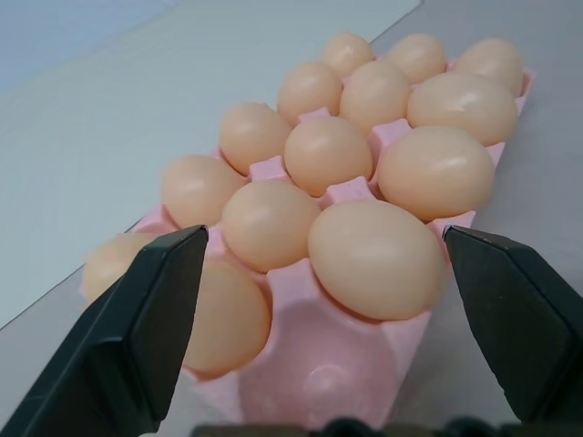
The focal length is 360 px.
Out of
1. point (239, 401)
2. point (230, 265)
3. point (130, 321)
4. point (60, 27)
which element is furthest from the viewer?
point (60, 27)

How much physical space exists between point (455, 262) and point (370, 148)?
0.083 meters

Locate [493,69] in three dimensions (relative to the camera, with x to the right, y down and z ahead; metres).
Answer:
(0.104, -0.078, 0.183)

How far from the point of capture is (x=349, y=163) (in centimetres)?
15.3

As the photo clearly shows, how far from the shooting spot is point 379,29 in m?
0.342

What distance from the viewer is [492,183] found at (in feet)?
0.434

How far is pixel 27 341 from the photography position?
177 mm

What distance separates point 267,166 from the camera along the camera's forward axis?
0.167 meters

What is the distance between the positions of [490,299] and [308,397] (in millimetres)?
67

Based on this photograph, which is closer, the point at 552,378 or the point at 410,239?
the point at 552,378

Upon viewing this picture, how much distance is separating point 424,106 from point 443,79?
0.049ft

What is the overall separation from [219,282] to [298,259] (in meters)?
0.030

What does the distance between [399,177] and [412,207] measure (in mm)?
12

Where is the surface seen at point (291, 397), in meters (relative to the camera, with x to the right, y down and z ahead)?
(0.000, 0.058, 0.117)

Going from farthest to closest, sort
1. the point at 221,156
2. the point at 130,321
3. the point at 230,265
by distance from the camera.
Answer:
the point at 221,156 → the point at 230,265 → the point at 130,321

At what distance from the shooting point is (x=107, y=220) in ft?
0.752

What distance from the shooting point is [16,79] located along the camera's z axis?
17.83 inches

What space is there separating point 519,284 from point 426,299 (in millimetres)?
41

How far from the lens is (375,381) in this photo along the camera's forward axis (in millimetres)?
110

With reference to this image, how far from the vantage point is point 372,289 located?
0.357 ft

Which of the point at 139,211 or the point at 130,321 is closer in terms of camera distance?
the point at 130,321

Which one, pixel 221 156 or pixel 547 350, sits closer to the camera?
pixel 547 350

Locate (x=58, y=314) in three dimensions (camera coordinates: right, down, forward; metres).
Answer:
(-0.122, 0.049, 0.186)
